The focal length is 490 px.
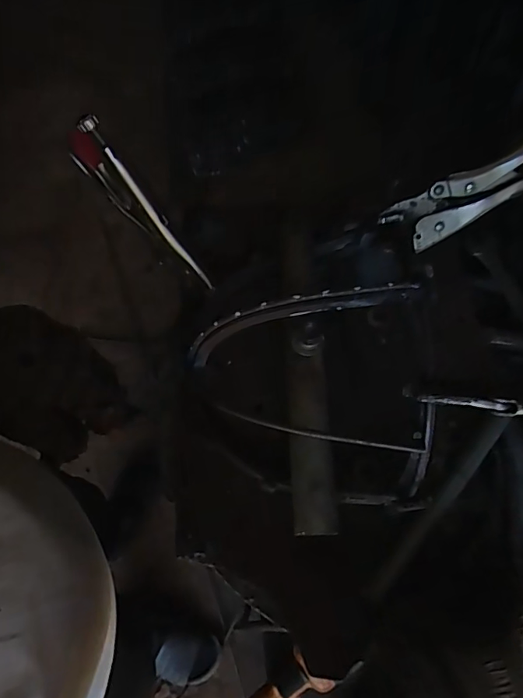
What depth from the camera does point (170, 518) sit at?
1.105 meters

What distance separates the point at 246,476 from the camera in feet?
1.327

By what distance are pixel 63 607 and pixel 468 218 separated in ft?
1.262

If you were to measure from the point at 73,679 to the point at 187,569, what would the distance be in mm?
839

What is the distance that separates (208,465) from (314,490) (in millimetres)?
96

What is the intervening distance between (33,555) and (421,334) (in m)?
0.363

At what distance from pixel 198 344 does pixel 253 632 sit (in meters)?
0.890

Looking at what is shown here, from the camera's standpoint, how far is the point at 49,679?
0.238 meters

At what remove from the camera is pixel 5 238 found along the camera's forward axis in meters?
1.675

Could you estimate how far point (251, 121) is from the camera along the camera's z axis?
163.5cm

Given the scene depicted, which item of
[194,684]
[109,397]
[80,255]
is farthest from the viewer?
[80,255]

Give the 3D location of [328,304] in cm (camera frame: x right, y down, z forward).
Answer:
(4.7, -3.2, 34.9)

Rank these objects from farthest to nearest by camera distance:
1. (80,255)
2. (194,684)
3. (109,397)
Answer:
1. (80,255)
2. (194,684)
3. (109,397)

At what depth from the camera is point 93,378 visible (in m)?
0.366

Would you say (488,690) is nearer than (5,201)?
Yes

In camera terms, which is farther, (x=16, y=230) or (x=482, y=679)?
(x=16, y=230)

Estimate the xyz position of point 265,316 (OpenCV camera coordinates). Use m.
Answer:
(0.003, -0.024, 0.359)

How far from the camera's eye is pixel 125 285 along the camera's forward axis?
1517 millimetres

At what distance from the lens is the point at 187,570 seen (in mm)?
1050

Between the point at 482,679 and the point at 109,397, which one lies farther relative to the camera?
the point at 109,397

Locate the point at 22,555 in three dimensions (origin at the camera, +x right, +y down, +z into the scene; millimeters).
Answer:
(-120, 104, 246)

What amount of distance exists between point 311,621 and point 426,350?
0.254 metres

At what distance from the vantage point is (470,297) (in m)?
0.494
